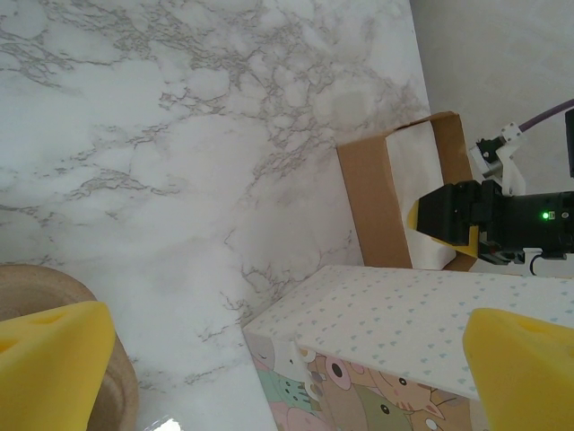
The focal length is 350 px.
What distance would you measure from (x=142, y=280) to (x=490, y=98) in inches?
22.44

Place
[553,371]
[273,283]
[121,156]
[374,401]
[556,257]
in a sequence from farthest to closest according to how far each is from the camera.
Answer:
[556,257] → [273,283] → [121,156] → [374,401] → [553,371]

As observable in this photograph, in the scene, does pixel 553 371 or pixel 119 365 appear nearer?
pixel 553 371

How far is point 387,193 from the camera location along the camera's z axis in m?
0.337

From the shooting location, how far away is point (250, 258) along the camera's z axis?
0.278 metres

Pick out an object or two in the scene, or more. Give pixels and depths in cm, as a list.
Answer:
- tabletop [179, 135]: 24.3 cm

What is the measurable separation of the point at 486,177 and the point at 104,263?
372 mm

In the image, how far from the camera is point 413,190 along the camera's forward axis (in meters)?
0.439

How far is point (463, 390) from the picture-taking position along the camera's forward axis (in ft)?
0.491

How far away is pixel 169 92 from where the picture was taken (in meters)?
0.241

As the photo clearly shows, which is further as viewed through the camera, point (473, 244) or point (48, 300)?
point (473, 244)

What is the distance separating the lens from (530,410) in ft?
0.232

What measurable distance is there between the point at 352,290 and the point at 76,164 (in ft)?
0.658

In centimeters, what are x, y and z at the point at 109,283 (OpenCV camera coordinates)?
(-10.3, 4.1, 20.5)

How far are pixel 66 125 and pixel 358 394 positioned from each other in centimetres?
22.3

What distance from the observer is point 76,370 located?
0.081 metres

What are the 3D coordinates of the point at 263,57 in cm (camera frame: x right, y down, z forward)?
(-2.0, -13.6, 30.4)

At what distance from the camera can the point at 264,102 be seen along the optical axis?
0.301 metres
